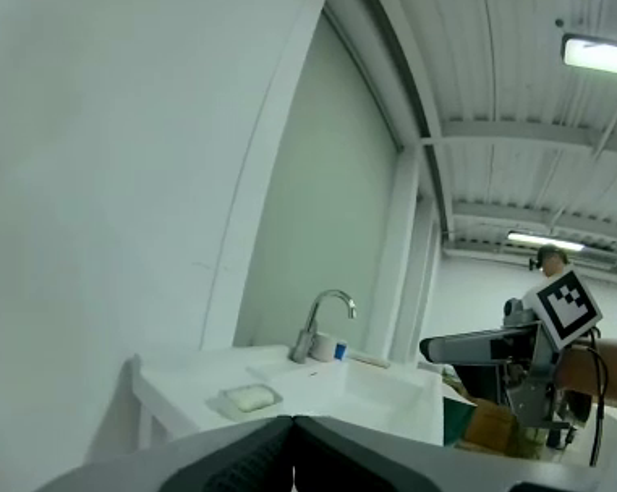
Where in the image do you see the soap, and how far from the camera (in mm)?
(250, 398), 358 mm

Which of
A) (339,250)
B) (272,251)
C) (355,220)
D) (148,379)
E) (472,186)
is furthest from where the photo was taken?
(472,186)

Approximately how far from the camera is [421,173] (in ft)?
8.416

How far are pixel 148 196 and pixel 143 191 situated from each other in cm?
1.3

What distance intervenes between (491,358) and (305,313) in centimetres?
95.1

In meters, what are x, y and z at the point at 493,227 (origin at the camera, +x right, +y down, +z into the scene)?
(2.936, -0.406, 3.502)

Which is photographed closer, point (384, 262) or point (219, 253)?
point (219, 253)

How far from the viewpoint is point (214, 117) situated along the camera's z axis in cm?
50.6

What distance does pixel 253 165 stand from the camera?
0.606 meters

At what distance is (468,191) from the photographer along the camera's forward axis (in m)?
3.067

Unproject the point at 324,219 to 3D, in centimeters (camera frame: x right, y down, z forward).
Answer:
(7.8, -13.0, 120.1)

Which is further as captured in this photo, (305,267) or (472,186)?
(472,186)

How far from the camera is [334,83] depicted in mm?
1224

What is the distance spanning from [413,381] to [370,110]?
167.3 cm

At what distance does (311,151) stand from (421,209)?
2.304 m

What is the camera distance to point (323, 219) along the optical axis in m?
1.186

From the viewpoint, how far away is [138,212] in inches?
14.98

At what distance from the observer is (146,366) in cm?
34.2
